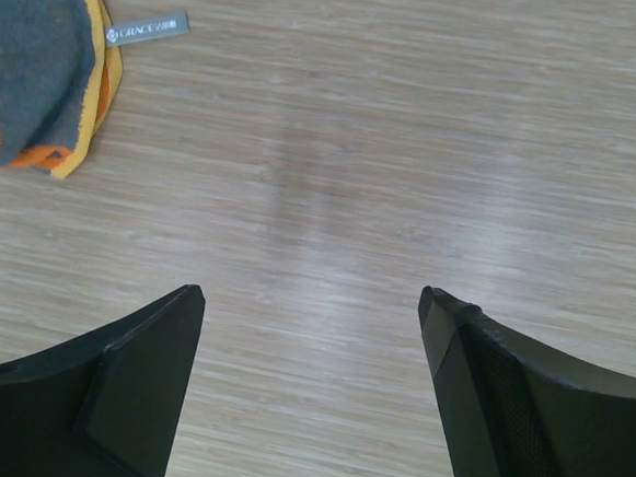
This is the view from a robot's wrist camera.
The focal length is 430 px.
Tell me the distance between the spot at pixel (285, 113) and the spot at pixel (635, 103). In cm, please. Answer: 21.8 centimetres
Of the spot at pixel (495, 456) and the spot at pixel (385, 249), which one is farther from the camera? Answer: the spot at pixel (385, 249)
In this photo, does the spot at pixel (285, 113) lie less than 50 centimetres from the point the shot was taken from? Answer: yes
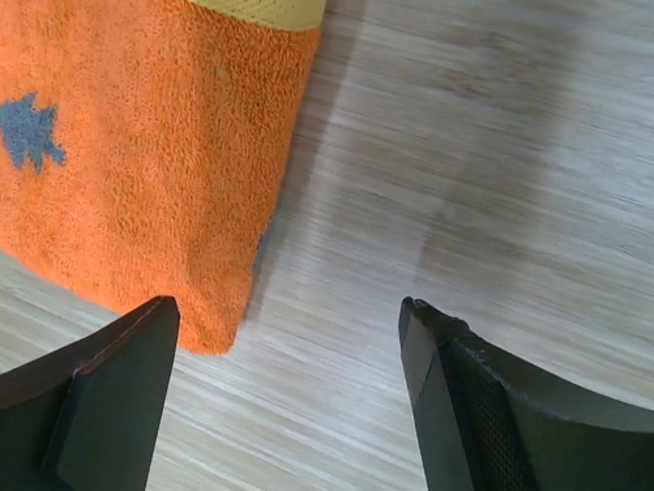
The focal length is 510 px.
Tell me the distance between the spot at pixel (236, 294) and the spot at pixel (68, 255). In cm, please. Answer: 6.2 centimetres
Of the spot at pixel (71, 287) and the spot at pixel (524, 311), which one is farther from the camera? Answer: the spot at pixel (71, 287)
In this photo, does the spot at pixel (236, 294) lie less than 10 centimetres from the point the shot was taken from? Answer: no
